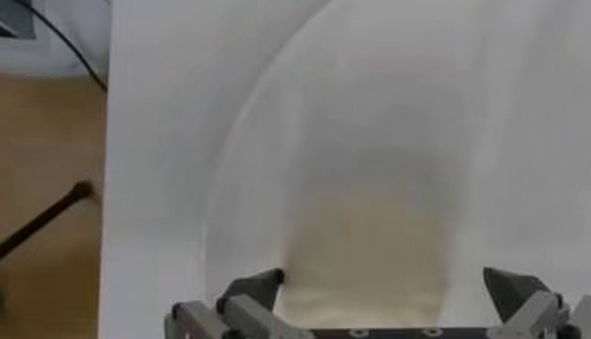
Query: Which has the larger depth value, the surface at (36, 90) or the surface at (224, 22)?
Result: surface at (36, 90)
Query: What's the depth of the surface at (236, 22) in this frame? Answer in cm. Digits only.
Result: 25.0
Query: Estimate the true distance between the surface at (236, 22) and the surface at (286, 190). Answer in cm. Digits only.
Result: 8.4
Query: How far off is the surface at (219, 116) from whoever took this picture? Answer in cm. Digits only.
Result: 25.5
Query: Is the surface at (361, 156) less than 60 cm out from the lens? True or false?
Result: True
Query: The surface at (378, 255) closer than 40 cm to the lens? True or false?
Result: True
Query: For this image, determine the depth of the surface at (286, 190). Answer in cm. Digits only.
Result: 24.2
